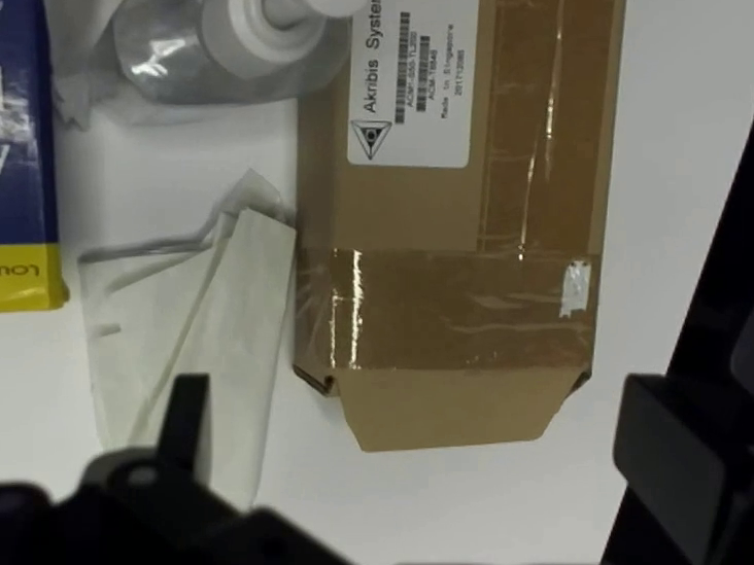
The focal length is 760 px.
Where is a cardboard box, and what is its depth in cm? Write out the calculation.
Location: (457, 136)
Opposite edges: (299, 180), (605, 207)
Size in the image = √((605 − 299)² + (207 − 180)²) = 307 px
Real size ≈ 13.2 cm
Distance = focal length × real size / size in the image = 760 × 13.2 / 307 = 32.7 cm
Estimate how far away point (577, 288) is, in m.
0.329
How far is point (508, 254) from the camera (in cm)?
31.8
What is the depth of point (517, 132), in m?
0.309
